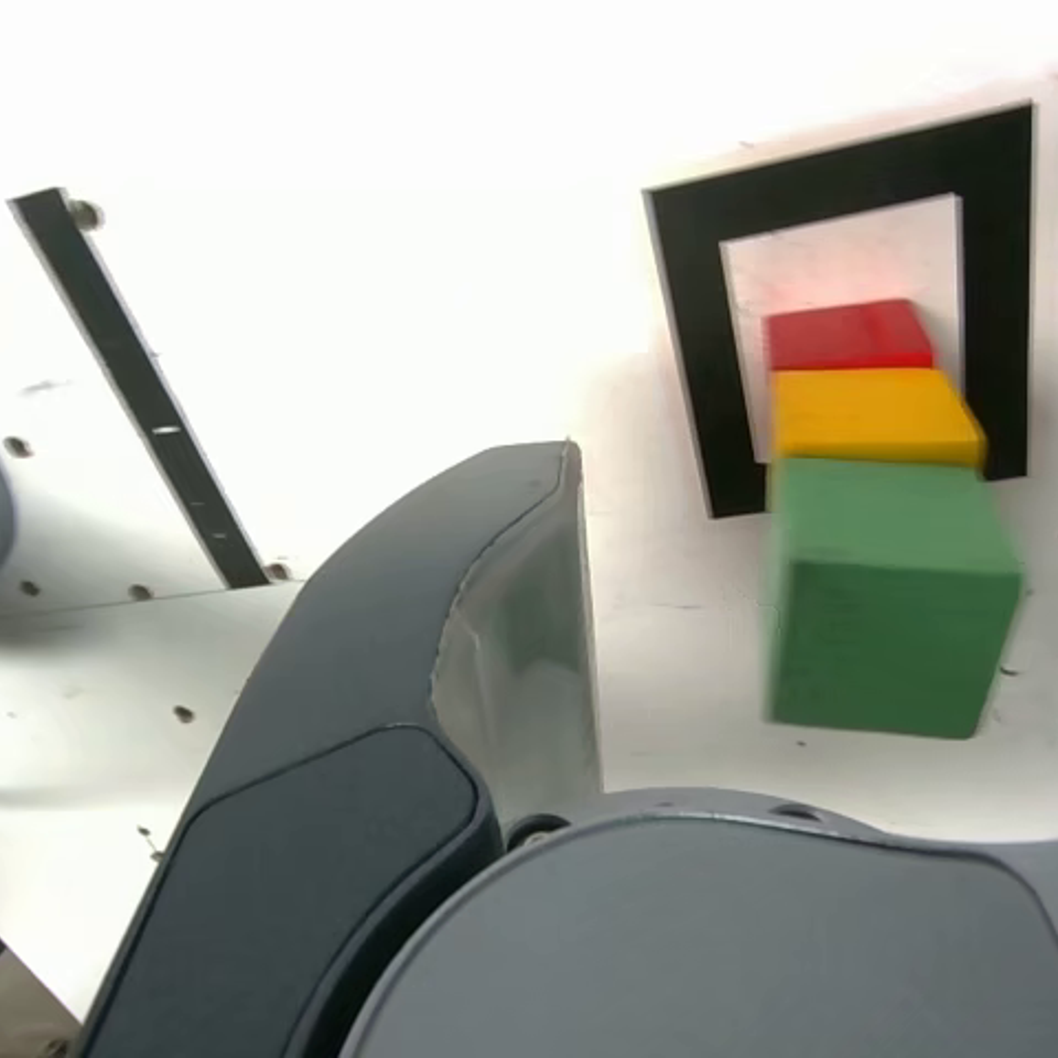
<question>To push the narrow black strip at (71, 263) away from the yellow cube at (873, 413), should I put my hand on the left or right side of the narrow black strip, as seen from the camera?</question>
<answer>right</answer>
<question>If y coordinates were measured upward from the bottom edge of the photo, which of the narrow black strip or the green cube at (898, 574) would have the smaller y?</question>
<answer>the green cube</answer>
<question>Tap the yellow cube at (873, 413) on its left side, camera view. Does the yellow cube at (873, 413) end up farther or closer, relative to the narrow black strip?</question>
<answer>farther</answer>
<question>A gripper starting at the camera moves straight at a fixed speed. Which of the green cube at (898, 574) or the narrow black strip takes more time to reach?</question>
<answer>the narrow black strip</answer>
